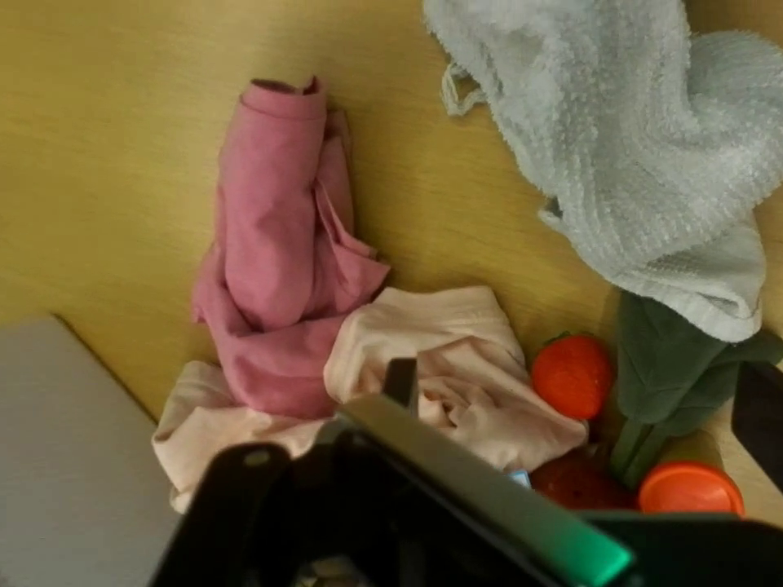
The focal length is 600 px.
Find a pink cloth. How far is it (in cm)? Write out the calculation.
Position in the image: (290, 271)
Opposite edges: (265, 410), (326, 102)
Size in the image = √((326 - 265)² + (410 - 102)²) = 314 px
Actual size ≈ 18.5 cm
Depth = focal length · actual size / size in the image = 600 · 18.5 / 314 = 35.4 cm
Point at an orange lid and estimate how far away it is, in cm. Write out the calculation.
Position in the image: (686, 486)
Opposite edges: (641, 486), (738, 489)
Size in the image = √((738 - 641)² + (489 - 486)²) = 97 px
Actual size ≈ 4.6 cm
Depth = focal length · actual size / size in the image = 600 · 4.6 / 97 = 28.5 cm
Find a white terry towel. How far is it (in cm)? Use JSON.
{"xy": [656, 121], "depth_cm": 23.5}
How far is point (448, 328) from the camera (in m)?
0.344
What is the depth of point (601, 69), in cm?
22.2
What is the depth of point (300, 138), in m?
0.311
